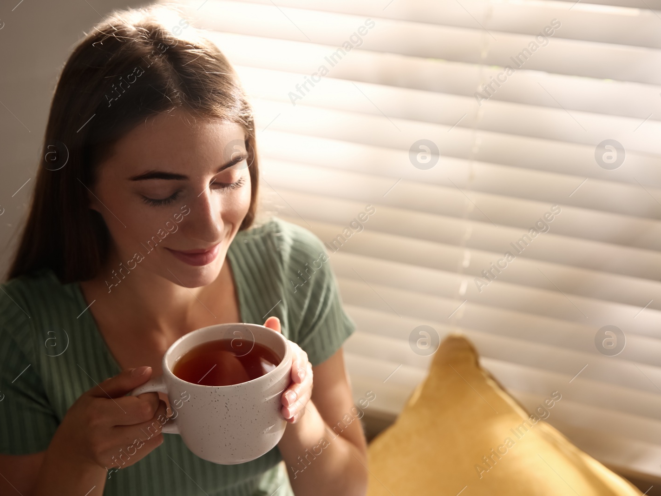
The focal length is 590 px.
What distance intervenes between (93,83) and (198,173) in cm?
17

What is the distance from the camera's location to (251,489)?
911 mm

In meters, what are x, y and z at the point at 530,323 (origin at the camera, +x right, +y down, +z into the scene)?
(0.42, 0.16, 1.22)

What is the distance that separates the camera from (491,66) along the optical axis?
1.07m

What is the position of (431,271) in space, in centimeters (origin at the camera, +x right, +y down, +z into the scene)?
(21, 5, 125)

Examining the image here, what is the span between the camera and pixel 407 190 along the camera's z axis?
1196mm

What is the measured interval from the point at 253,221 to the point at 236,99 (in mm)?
247

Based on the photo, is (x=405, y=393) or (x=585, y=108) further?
(x=405, y=393)

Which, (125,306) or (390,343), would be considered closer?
(125,306)

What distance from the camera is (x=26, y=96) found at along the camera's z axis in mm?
805

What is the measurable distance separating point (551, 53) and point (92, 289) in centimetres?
85

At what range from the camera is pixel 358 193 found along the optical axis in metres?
1.23

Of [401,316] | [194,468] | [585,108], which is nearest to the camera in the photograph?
[194,468]

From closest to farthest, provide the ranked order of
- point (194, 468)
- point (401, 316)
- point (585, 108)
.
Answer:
1. point (194, 468)
2. point (585, 108)
3. point (401, 316)

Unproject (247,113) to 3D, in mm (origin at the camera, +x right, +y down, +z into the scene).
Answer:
(-110, -179, 785)

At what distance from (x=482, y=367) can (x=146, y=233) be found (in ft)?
2.54

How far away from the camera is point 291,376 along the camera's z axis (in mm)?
624

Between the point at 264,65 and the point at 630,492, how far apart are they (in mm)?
1032

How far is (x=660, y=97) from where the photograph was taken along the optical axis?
1012mm

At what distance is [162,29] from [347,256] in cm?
66

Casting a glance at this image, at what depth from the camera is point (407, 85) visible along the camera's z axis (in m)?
1.11

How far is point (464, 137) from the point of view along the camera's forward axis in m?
1.13
